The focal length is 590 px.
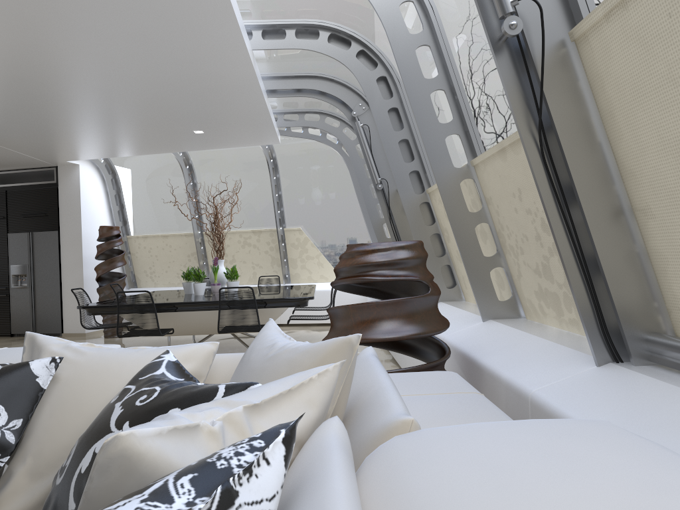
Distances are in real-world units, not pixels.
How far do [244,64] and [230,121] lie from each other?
2.17 meters

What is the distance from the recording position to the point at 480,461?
0.87 m

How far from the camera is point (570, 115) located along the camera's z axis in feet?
6.88

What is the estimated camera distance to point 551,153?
7.15 feet

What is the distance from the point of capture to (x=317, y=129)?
30.8ft

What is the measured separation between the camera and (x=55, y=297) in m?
10.0

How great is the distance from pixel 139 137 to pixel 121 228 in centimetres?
355

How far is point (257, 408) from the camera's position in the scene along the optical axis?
101 cm

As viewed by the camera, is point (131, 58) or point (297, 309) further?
point (297, 309)

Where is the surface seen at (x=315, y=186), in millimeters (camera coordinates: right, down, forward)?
(-418, -1173, 10151)

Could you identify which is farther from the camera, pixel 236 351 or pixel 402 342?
pixel 236 351

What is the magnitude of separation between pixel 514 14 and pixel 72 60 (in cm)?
408

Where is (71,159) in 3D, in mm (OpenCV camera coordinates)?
(-4318, -1532, 9466)

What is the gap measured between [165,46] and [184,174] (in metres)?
5.66

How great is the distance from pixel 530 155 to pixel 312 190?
812cm

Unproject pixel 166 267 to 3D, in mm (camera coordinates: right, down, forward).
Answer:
(-3267, 244, 11081)

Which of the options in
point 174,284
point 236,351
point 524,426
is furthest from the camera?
point 174,284

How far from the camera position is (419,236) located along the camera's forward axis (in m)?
5.25

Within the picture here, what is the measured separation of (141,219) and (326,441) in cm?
1069

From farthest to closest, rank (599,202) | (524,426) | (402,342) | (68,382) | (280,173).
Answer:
(280,173) → (402,342) → (599,202) → (68,382) → (524,426)

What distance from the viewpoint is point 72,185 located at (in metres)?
9.96

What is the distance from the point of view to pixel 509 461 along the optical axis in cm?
86

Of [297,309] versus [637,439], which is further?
[297,309]
